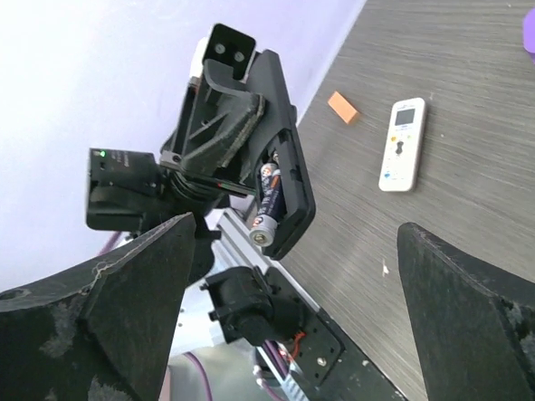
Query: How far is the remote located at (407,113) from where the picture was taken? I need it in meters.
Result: 0.530 meters
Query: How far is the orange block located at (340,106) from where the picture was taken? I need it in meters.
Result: 0.647 meters
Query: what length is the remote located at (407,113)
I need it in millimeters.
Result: 132 millimeters
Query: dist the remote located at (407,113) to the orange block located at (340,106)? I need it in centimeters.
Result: 14.5 centimeters
